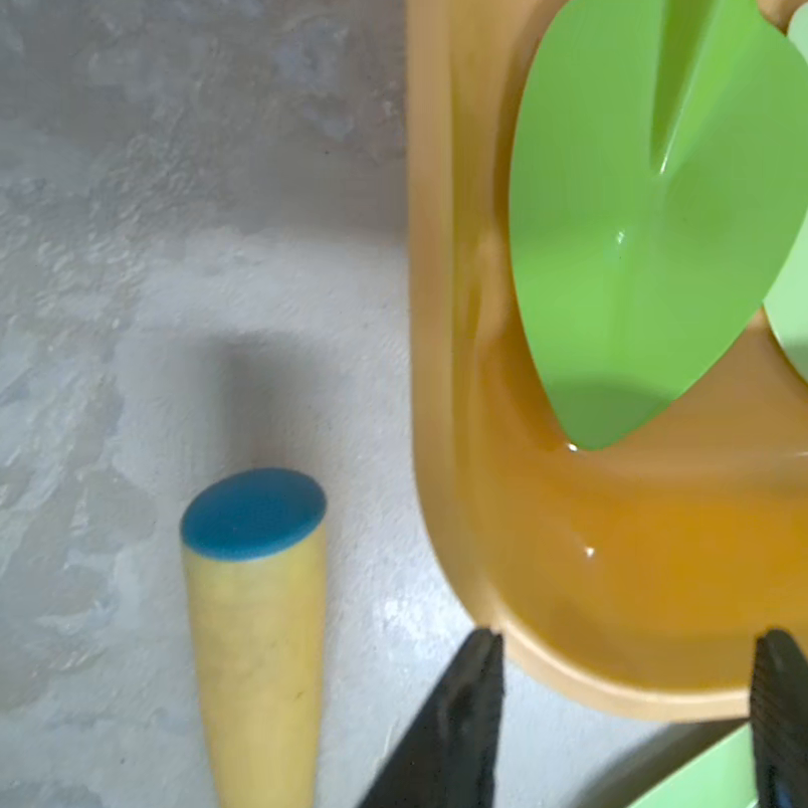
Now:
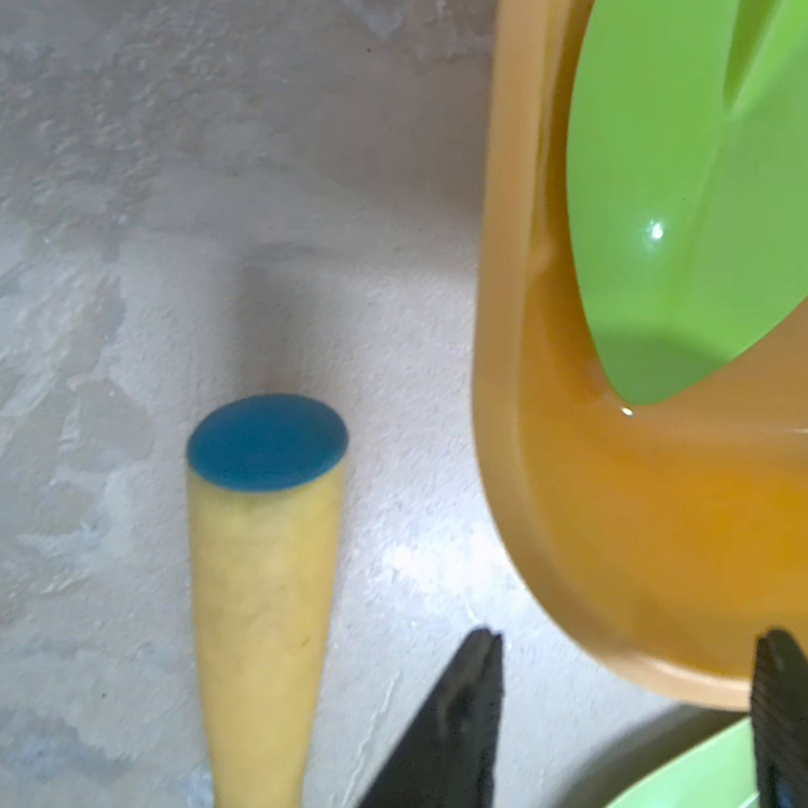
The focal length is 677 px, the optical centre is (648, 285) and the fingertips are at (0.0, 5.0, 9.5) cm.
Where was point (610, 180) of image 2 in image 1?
[550, 247]
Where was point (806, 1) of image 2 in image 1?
[715, 70]
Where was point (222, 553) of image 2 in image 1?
[217, 618]
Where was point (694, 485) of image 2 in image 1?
[652, 518]
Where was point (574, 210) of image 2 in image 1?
[519, 277]
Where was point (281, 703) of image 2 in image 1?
[283, 752]
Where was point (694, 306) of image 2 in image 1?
[637, 352]
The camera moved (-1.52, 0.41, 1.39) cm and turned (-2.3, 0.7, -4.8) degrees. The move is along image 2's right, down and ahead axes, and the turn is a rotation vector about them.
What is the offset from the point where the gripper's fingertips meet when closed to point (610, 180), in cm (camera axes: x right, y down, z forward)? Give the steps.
In image 1: (550, 247)
Lens distortion: small
Without the rotation = (550, 247) rotated by (2.3, -0.7, 4.8) degrees = (546, 211)
Shift in x = 546 - 610 = -64 px
Pixels from centre = 546 - 648 = -102 px
Depth = (focal length * move right - pixels from centre * move ahead) / shift = (677 * (-1.52) - (-102) * 1.39) / (-64) = (-1029.04 - (-141.78)) / (-64) = -887.26 / (-64) = 13.9 cm
Right of the camera ≈ -0.8 cm
Down from the camera ≈ -2.0 cm
Offset = (right, down, depth) - fingertips = (-0.8, -2.0, 13.9) - (0.0, 5.0, 9.5) = (-0.8, -7.0, 4.4) cm
If I closed now, would that point be between the fingertips? no
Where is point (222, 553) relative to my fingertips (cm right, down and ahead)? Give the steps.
In image 1: (217, 618)
Lens distortion: small
Without the rotation = (217, 618) rotated by (2.3, -0.7, 4.8) degrees = (188, 551)
Shift in x = 188 - 222 = -34 px
Pixels from centre = 188 - 648 = -460 px
Depth = (focal length * move right - pixels from centre * move ahead) / shift = (677 * (-1.52) - (-460) * 1.39) / (-34) = (-1029.04 - (-639.4)) / (-34) = -389.64 / (-34) = 11.5 cm
Right of the camera ≈ -7.2 cm
Down from the camera ≈ 4.3 cm
Offset = (right, down, depth) - fingertips = (-7.2, 4.3, 11.5) - (0.0, 5.0, 9.5) = (-7.2, -0.7, 2.0) cm
If I closed now, would that point be between the fingertips? no
